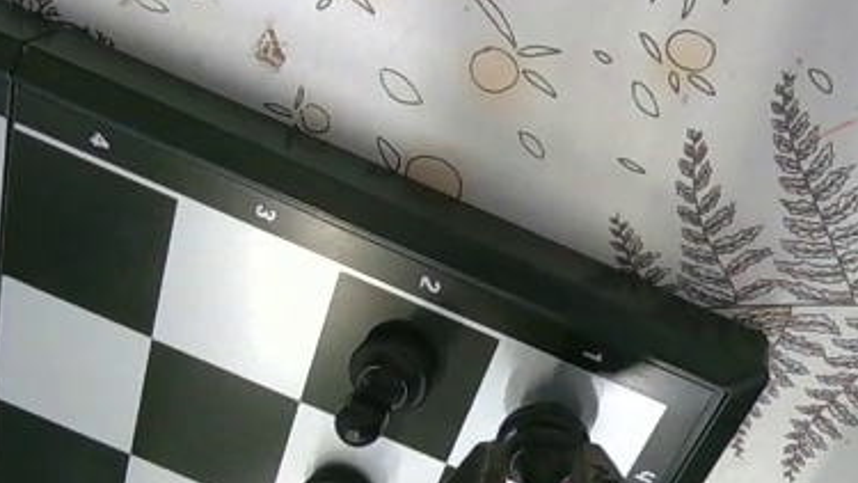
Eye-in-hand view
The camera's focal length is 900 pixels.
The black chessman at pixel (394, 362) has a width of 1.4 centimeters.
The black chessman at pixel (394, 362) sits 16.2 centimeters from the camera.
